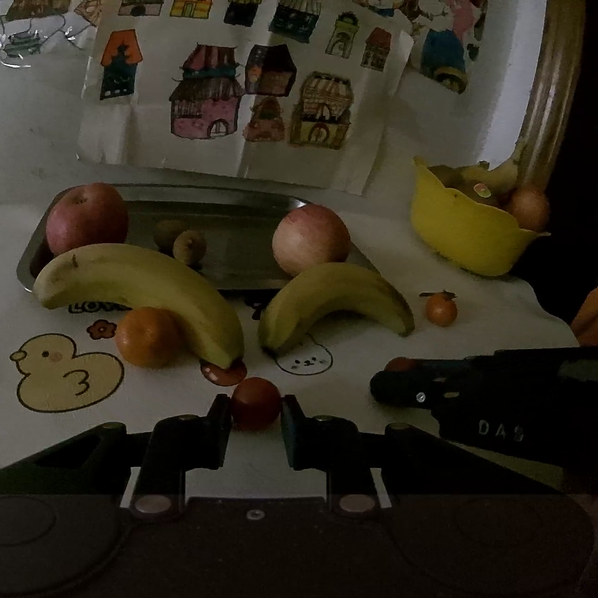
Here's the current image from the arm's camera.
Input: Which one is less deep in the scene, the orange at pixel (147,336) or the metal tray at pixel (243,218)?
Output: The orange.
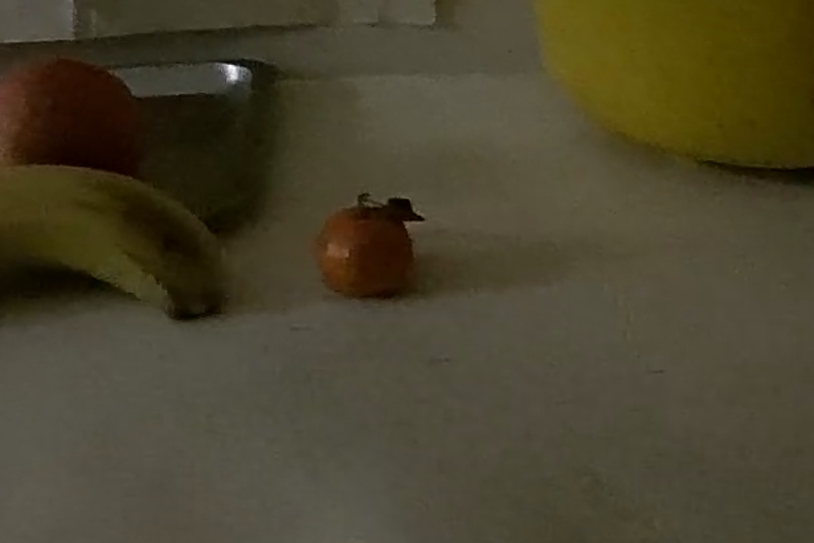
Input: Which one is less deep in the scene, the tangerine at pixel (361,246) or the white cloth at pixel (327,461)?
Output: The white cloth.
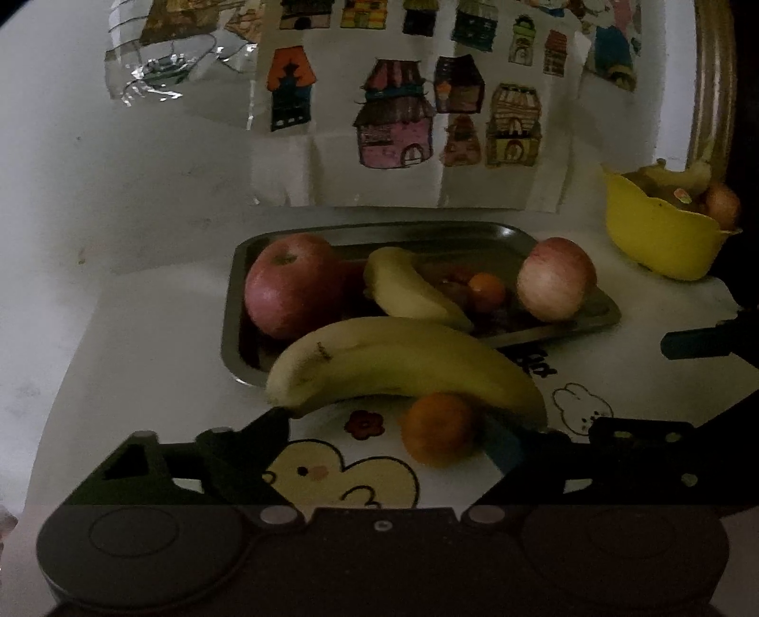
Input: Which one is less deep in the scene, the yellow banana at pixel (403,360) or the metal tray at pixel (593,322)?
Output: The yellow banana.
